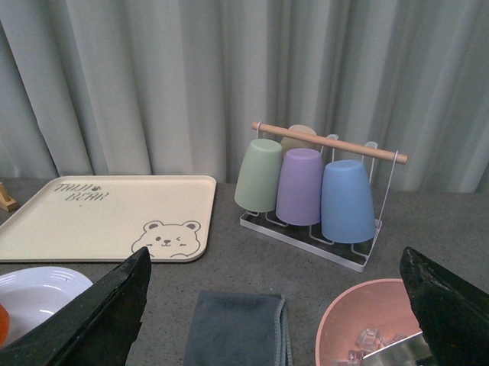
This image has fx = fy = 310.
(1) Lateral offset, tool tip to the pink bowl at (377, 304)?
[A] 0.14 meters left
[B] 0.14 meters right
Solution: [B] 0.14 meters right
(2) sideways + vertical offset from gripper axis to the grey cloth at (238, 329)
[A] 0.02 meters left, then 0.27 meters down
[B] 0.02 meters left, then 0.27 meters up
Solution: [A] 0.02 meters left, then 0.27 meters down
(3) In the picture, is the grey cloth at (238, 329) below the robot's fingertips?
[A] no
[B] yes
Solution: [B] yes
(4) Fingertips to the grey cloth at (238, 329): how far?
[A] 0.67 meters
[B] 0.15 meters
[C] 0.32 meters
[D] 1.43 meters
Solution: [C] 0.32 meters
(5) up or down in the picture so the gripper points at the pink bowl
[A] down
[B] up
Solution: [A] down
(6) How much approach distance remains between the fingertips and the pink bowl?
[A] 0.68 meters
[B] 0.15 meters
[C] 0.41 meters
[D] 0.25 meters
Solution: [B] 0.15 meters
